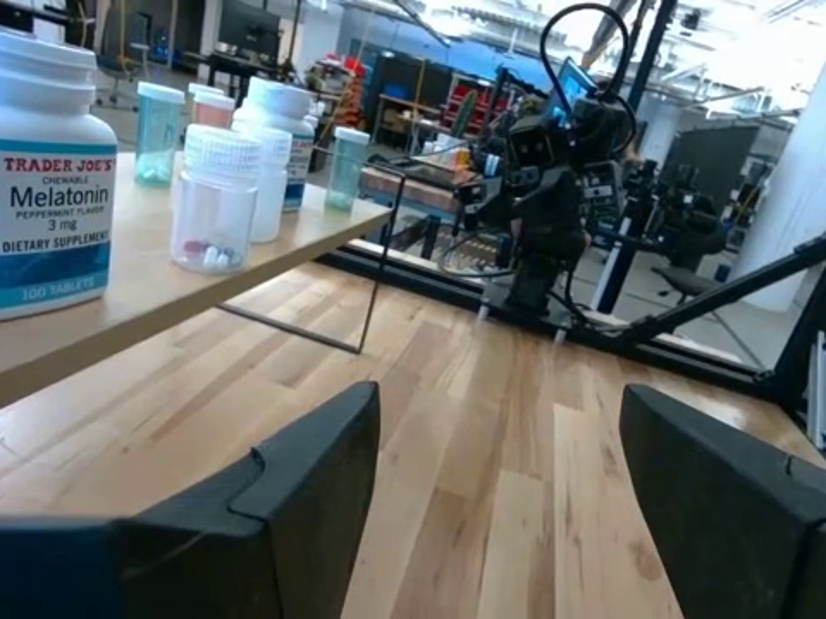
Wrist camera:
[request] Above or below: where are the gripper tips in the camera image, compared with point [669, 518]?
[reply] In the camera image, the gripper tips are above point [669, 518].
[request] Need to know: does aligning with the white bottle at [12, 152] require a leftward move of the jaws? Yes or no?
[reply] yes
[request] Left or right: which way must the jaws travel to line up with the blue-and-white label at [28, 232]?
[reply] That's left.
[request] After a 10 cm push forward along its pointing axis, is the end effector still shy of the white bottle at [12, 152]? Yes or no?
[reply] no
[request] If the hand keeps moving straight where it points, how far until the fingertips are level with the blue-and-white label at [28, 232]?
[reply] Roughly 6.7 cm ahead of the tips.
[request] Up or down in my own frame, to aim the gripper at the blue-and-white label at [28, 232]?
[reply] It's up in the gripper's frame.
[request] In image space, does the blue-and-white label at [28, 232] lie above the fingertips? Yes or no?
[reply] Yes.
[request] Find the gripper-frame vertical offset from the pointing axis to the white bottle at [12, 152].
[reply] 4.5 cm up relative to the gripper axis.
